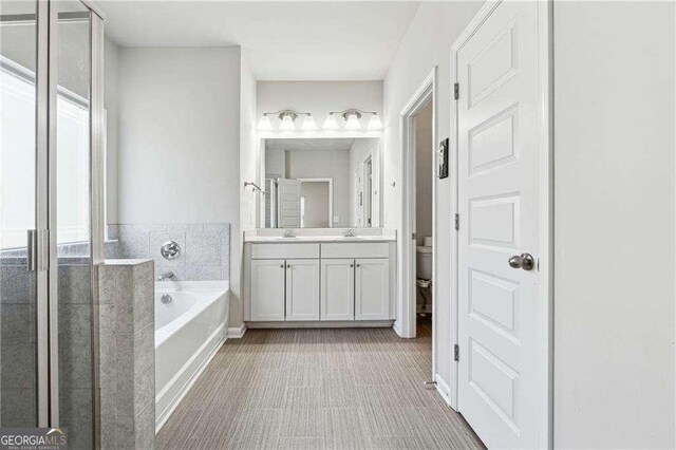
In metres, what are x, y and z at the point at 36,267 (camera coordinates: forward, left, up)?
(1.23, 0.98, -0.14)

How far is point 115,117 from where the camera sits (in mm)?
3254

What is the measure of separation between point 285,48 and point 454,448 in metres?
3.17

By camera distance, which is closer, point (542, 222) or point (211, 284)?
point (542, 222)

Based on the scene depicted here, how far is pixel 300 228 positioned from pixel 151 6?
7.52 ft

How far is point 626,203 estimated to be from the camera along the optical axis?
0.91 meters

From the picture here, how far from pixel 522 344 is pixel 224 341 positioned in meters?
2.49

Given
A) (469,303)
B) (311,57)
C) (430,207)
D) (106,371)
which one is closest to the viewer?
(106,371)

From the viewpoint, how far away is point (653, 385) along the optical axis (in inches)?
33.2

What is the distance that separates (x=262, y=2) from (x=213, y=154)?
1.27 metres

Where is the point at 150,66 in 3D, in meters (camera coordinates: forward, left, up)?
(3.29, 1.63, 1.38)

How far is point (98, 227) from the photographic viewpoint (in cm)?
150

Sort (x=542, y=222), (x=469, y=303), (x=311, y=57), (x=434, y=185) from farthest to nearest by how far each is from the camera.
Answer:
(x=311, y=57) → (x=434, y=185) → (x=469, y=303) → (x=542, y=222)

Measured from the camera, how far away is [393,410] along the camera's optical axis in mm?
2023

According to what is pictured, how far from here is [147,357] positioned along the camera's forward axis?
5.17 ft

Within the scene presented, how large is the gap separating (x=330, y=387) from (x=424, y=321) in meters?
1.77

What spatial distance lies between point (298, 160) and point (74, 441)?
3113mm

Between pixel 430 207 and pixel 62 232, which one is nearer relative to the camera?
pixel 62 232

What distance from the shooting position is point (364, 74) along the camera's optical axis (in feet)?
12.8

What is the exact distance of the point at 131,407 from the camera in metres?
1.48

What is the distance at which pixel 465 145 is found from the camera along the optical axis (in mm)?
1835

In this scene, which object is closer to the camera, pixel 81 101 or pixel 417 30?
pixel 81 101

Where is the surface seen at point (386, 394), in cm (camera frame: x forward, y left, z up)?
(220, -28, -99)
